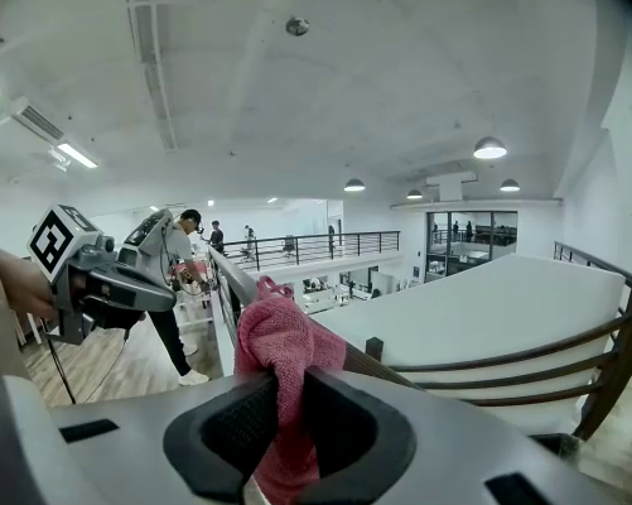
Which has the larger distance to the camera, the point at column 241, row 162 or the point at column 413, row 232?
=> The point at column 413, row 232.
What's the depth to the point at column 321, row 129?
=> 4.28 m.
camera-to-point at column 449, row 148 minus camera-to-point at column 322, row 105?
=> 1.19 m.
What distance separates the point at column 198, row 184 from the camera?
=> 4.24 m.
